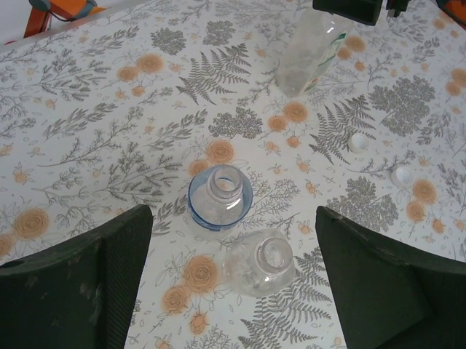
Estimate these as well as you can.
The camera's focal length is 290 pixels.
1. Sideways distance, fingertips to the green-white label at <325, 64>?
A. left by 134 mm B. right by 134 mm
B. right by 134 mm
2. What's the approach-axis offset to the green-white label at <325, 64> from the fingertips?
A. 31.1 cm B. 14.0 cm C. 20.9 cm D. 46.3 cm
A. 31.1 cm
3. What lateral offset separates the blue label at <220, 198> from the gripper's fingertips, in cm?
left by 1.1 cm
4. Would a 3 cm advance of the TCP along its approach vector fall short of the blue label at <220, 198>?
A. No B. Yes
B. Yes
